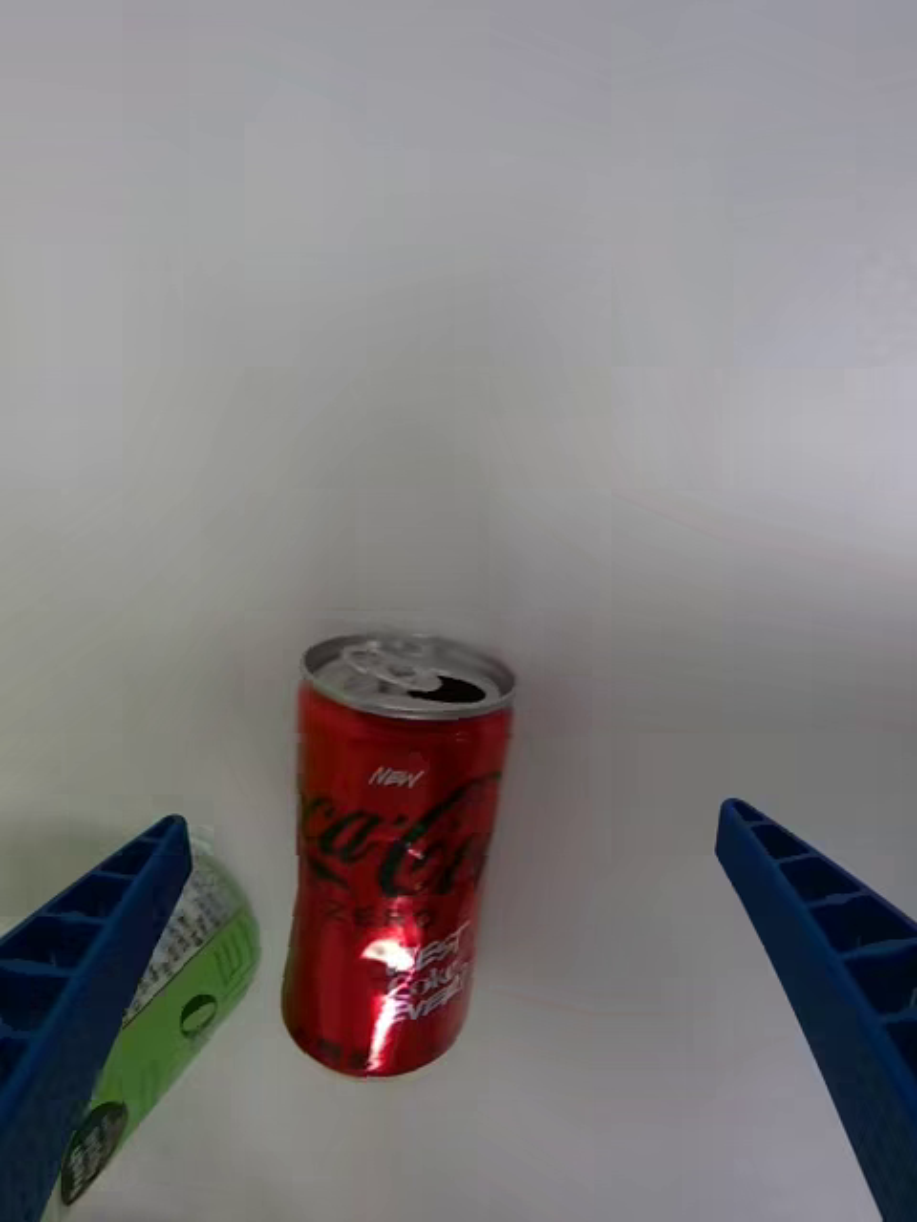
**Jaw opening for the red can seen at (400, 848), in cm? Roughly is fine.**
It's about 4 centimetres across.

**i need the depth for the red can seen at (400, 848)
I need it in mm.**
Looks like 166 millimetres.

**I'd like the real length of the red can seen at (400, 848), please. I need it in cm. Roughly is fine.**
I'd guess 11 centimetres.

